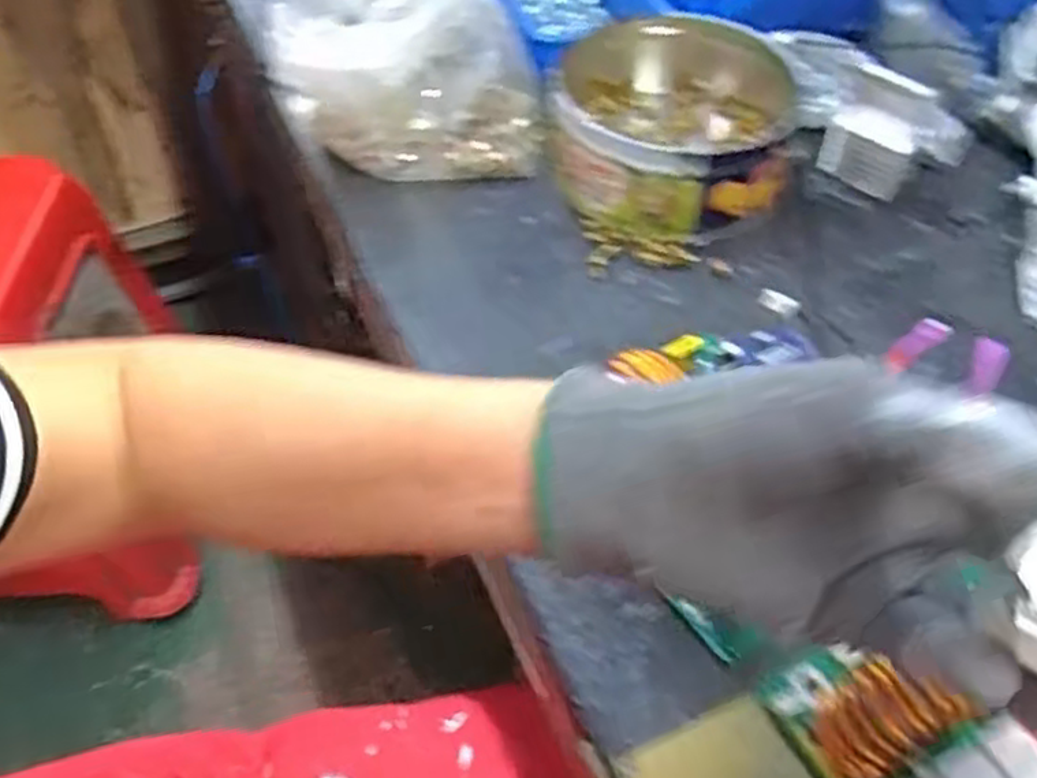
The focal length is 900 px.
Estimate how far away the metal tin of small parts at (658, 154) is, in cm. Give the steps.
Edge pixels: (549, 114), (799, 114)
Physical span ≈ 15.6 cm
Apparent span = 799 - 549 = 250 px
Depth = focal length · physical span / apparent span = 900 · 15.6 / 250 = 56.2 cm
